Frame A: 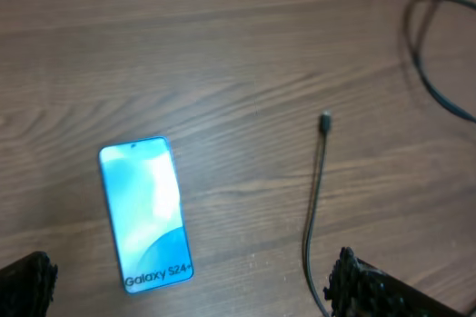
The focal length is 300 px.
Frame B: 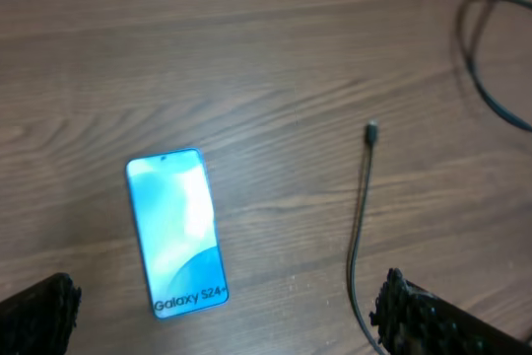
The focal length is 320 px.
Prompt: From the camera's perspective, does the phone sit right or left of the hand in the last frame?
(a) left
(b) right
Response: a

